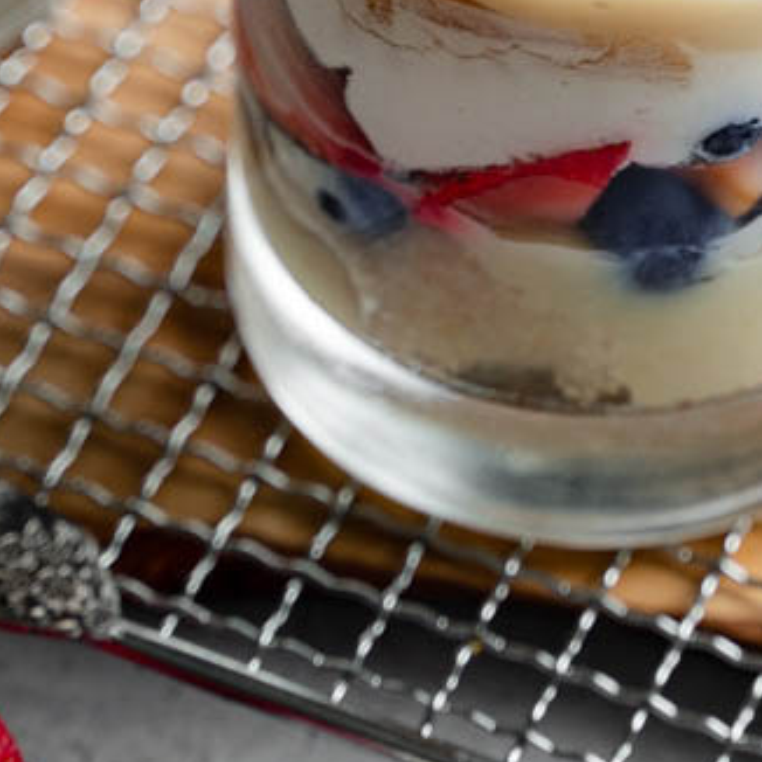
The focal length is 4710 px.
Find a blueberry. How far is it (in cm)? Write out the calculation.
Position in the image: (655, 225)
Opposite edges: (594, 199), (707, 248)
Size in pixels = sqrt((707 - 594)^2 + (248 - 199)^2) = 123 px
Physical size: about 1.3 cm
Depth = focal length * physical size / size in pixels = 4710 * 1.3 / 123 = 49.8 cm
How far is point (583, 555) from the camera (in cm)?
56.0
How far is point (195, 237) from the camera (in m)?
0.592
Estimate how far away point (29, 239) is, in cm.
58.8
